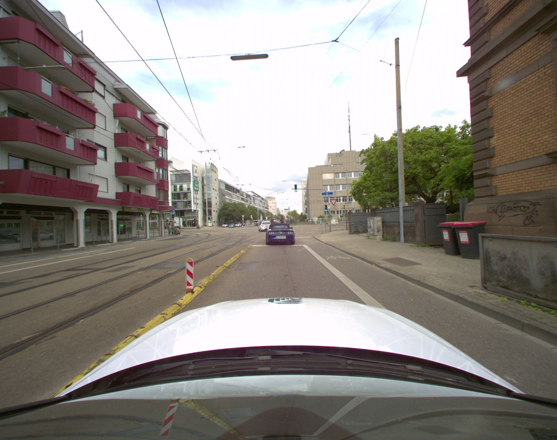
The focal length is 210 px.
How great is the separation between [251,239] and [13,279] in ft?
40.6

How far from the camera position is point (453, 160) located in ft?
34.9

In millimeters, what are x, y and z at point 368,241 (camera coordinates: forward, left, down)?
(11916, -4933, 1305)

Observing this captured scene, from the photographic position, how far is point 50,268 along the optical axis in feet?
26.6

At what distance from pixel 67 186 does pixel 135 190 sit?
31.9 feet

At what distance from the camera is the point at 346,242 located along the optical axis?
1263cm

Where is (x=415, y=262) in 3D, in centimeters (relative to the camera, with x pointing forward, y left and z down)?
(635, -405, 132)

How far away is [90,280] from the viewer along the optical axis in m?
5.93

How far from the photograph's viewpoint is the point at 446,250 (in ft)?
23.1

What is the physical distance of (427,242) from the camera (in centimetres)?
900

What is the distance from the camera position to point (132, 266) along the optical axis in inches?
306

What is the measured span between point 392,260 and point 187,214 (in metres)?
82.8

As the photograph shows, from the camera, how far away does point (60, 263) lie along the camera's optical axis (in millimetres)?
9258

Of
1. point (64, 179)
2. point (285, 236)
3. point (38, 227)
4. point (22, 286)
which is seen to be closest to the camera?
point (22, 286)

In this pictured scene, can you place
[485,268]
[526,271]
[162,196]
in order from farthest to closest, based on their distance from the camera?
[162,196], [485,268], [526,271]

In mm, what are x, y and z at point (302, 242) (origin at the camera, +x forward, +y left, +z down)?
(14304, -1386, 1637)

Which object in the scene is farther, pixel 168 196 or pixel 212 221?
pixel 212 221

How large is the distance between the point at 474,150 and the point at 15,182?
20.9 metres

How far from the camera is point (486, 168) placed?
6.41 metres

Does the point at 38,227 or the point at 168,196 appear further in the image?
the point at 168,196

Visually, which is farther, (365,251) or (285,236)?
(285,236)

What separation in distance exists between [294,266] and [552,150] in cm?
716

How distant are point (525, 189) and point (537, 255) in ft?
12.4
